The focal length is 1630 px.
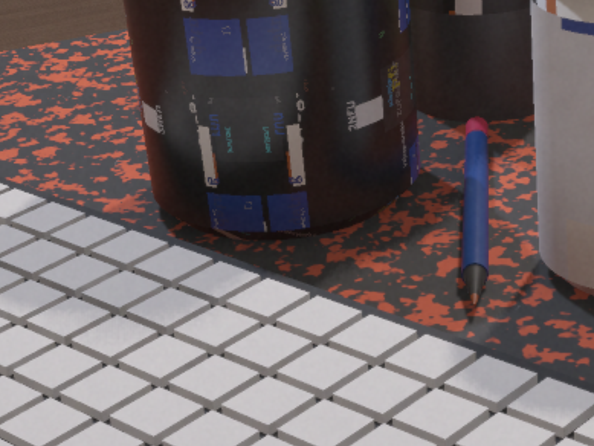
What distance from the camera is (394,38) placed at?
499 mm

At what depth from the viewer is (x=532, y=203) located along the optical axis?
51.6 centimetres

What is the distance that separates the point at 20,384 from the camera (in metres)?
0.409

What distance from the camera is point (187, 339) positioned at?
1.392 ft

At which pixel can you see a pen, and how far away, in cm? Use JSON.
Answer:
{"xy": [475, 208], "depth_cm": 49.8}

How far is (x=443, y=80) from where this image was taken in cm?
58.1

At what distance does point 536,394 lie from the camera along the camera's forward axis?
379 mm

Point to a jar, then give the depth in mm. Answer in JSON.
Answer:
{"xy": [271, 42], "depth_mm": 476}
